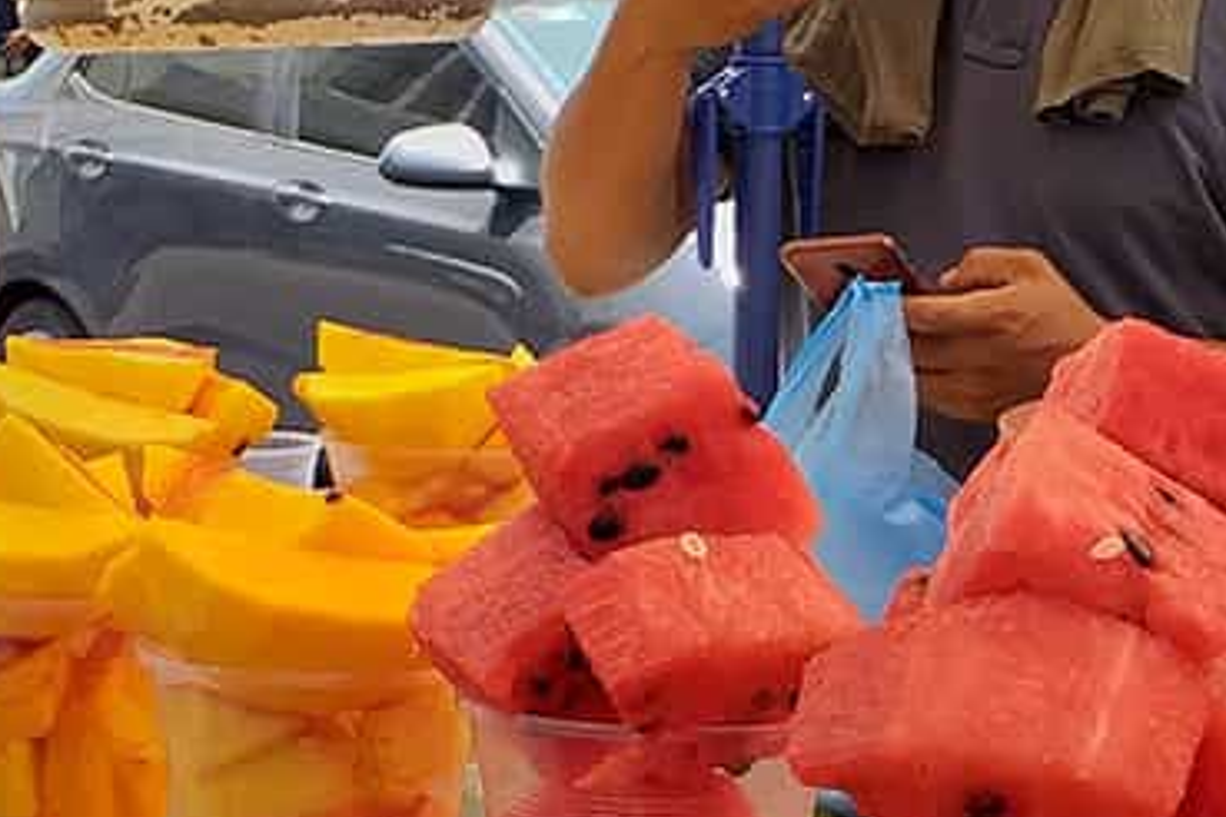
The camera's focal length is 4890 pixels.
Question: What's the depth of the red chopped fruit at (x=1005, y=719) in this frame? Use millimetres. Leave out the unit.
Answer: 942

